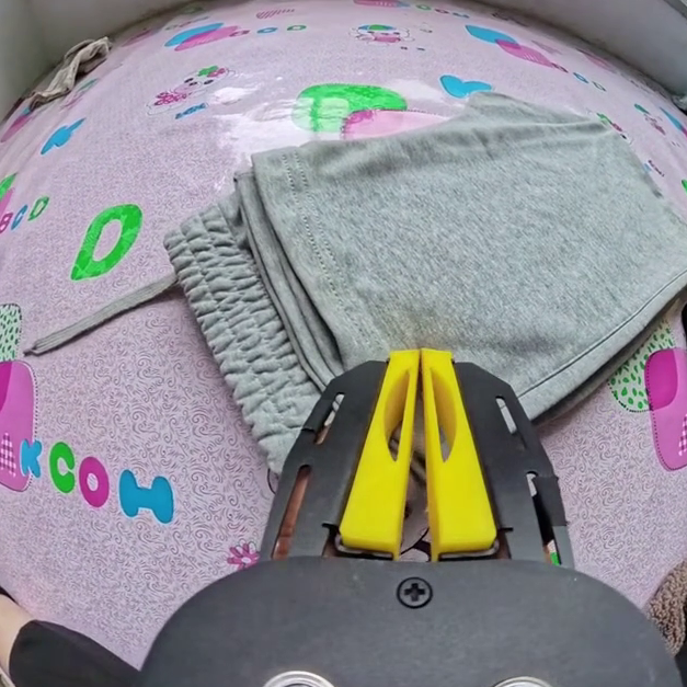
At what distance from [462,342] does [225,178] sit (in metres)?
0.24

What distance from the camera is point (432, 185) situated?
20.3 cm

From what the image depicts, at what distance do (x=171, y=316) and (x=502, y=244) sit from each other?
0.763ft

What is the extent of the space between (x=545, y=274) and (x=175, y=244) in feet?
0.79

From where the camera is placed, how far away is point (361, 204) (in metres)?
0.19

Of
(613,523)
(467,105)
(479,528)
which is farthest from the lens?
(467,105)

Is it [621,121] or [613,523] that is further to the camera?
[621,121]

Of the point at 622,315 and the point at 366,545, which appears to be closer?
the point at 366,545

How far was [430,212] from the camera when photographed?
0.19 meters

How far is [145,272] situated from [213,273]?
0.294ft

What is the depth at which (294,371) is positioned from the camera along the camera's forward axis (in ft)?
0.52

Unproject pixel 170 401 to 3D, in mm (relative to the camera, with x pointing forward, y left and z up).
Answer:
(183, 112, -35)

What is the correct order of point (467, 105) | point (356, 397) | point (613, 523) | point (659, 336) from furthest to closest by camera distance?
point (467, 105)
point (659, 336)
point (613, 523)
point (356, 397)

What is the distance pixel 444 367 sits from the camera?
107 mm

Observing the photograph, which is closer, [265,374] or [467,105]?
[265,374]

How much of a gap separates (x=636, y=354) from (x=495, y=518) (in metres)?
0.25

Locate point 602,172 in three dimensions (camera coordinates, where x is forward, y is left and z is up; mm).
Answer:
(237, -282, 204)

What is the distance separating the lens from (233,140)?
260 mm

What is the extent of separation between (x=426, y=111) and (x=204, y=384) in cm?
33.9

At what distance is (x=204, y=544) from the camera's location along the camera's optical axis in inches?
6.12

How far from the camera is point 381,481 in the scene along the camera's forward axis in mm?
72

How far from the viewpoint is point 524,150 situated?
0.757 feet

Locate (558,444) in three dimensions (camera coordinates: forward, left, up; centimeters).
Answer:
(16.4, -14.0, -6.7)
